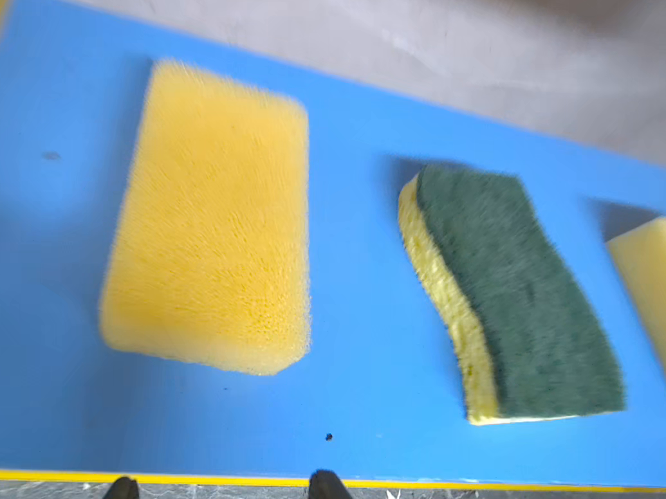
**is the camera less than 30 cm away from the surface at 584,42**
No.

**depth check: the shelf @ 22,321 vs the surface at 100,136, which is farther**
The surface at 100,136.

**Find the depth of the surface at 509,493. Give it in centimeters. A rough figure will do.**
38 cm.

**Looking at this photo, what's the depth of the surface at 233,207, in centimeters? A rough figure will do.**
16 cm.

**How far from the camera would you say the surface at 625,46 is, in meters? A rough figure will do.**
0.50 m.

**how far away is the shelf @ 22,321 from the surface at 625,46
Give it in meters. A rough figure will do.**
0.57 m.

